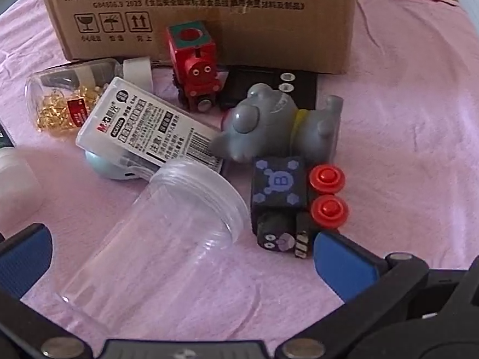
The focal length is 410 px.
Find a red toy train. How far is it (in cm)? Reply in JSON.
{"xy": [193, 67], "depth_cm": 27.0}
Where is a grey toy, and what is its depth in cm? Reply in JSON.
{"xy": [275, 125], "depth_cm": 22.6}
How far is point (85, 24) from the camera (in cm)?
33.2
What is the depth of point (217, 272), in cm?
20.7
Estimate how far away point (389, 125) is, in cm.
26.3
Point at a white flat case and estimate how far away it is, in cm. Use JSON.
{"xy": [144, 125], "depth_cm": 24.1}
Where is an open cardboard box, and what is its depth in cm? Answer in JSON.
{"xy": [209, 18], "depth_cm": 29.6}
